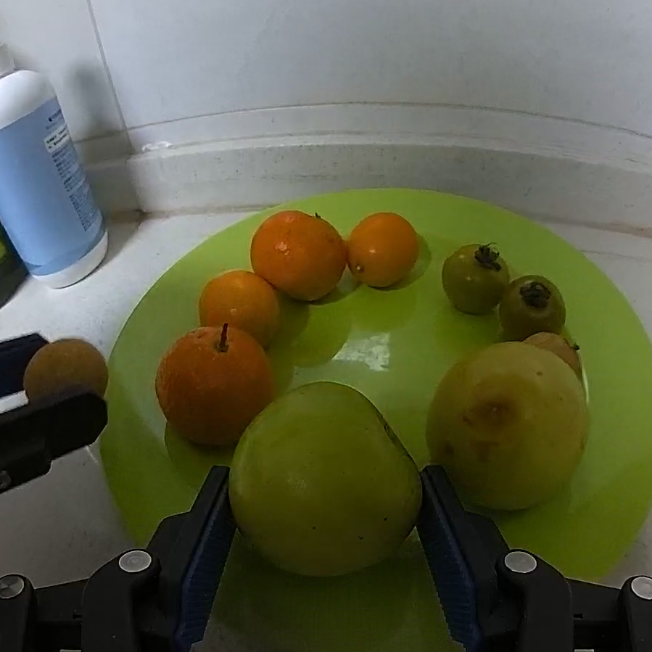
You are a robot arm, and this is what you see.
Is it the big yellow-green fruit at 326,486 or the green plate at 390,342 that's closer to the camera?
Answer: the big yellow-green fruit
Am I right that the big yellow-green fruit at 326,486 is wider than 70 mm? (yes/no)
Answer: no
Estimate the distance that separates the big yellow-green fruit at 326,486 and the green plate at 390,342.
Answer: 98 mm
